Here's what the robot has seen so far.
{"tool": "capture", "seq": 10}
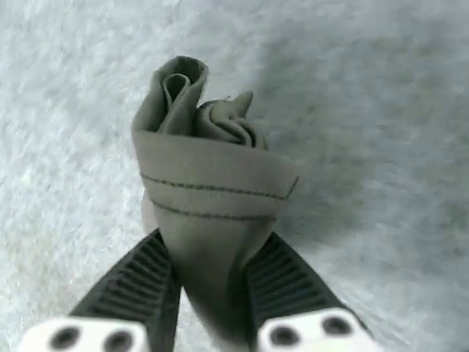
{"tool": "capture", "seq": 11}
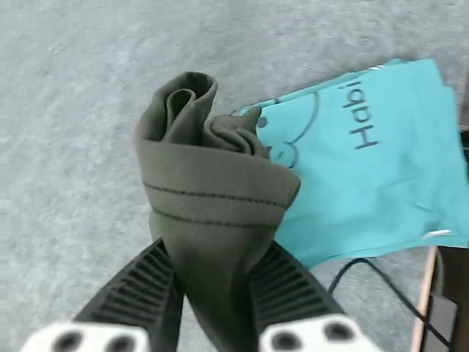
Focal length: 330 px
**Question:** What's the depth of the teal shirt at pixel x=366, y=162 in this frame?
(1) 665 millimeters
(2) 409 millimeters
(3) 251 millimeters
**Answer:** 3

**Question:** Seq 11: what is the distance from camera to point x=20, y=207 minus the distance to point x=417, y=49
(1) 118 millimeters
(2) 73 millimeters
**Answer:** 1

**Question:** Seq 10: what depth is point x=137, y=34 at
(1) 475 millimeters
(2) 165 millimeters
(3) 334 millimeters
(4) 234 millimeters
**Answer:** 4

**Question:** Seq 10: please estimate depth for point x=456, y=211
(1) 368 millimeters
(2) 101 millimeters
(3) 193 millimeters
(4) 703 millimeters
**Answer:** 3

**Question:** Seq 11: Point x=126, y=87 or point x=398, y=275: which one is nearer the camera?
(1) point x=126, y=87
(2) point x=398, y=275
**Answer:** 2

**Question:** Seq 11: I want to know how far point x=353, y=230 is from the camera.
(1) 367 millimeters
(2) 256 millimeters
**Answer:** 2

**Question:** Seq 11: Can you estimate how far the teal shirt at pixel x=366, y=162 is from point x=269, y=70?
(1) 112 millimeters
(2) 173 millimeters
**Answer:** 1

